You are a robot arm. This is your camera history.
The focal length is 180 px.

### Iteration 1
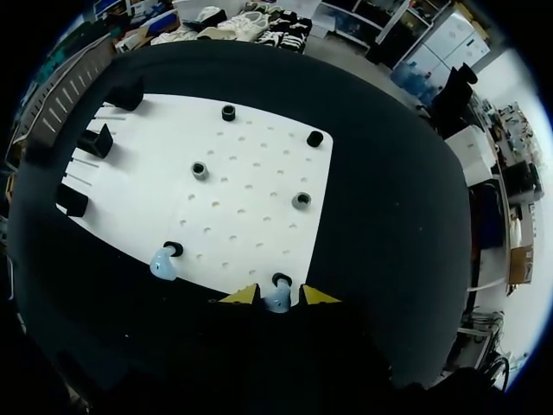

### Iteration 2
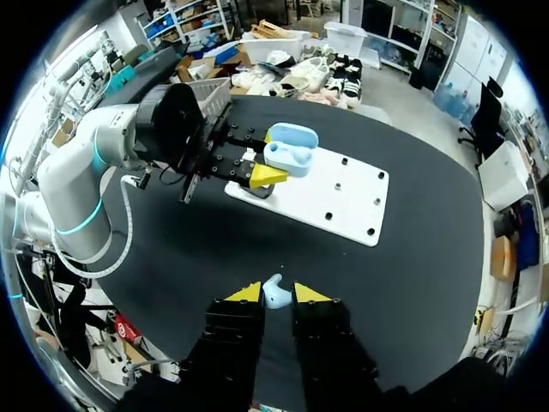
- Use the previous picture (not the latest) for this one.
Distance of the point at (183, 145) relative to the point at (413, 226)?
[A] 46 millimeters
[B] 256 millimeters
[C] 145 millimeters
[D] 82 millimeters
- B
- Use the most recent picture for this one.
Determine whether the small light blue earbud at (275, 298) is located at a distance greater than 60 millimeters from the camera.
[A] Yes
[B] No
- A
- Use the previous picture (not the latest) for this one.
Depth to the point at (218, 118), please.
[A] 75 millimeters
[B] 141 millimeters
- B
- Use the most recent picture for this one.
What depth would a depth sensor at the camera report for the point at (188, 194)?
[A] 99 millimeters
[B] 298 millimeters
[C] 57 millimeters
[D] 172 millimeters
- D
